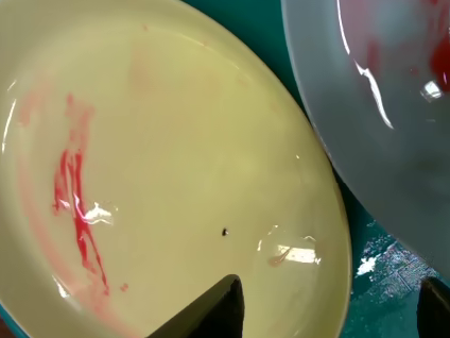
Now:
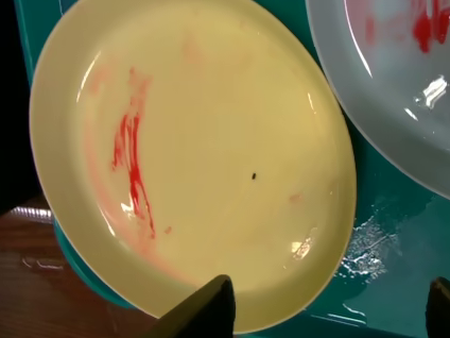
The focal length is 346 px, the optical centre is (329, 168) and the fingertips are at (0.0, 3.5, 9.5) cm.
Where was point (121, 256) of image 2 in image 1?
[69, 314]
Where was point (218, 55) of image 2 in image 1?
[174, 83]
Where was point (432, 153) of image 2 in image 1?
out of view
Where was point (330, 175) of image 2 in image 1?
[319, 234]
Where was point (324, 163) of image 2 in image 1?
[312, 218]
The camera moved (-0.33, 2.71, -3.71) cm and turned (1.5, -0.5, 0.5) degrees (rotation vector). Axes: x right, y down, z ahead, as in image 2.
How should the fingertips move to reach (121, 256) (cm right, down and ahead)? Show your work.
Same point in image 1: (69, 314)
Lens distortion: small
Without the rotation = (69, 314) rotated by (-1.5, 0.5, -0.5) degrees = (72, 326)
Parallax in y = 326 - 256 = 70 px
Pixels from centre = 326 - 168 = 158 px
Depth = (focal length * move down - pixels from centre * move ahead) / parallax = (346 * 2.71 - 158 * (-3.71)) / 70 = (937.66 - (-586.18)) / 70 = 1523.84 / 70 = 21.8 cm
Right of the camera: about -13.3 cm
Down from the camera: about 5.6 cm
From the fingertips = (right, down, depth) - fingertips = (-13.3, 5.6, 21.8) - (0.0, 3.5, 9.5) = (-13.3, 2.1, 12.3) cm
Is that point where the fingertips would close? no
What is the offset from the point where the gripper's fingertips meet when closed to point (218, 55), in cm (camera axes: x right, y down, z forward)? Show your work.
Same point in image 1: (174, 83)
Lens distortion: small
Without the rotation = (174, 83) rotated by (-1.5, 0.5, -0.5) degrees = (178, 94)
Parallax in x = 178 - 218 = -40 px
Pixels from centre = 178 - 329 = -151 px
Depth = (focal length * move right - pixels from centre * move ahead) / parallax = (346 * (-0.33) - (-151) * (-3.71)) / (-40) = (-114.18 - 560.21) / (-40) = -674.39 / (-40) = 16.9 cm
Right of the camera = (x - centre x) * depth / focal length = (218 - 329) * 16.9 / 346 = -5.4 cm
Down from the camera = (y - centre y) * depth / focal length = (55 - 168) * 16.9 / 346 = -5.5 cm
From the fingertips = (right, down, depth) - fingertips = (-5.4, -5.5, 16.9) - (0.0, 3.5, 9.5) = (-5.4, -9.0, 7.4) cm
Is that point where the fingertips would close? no
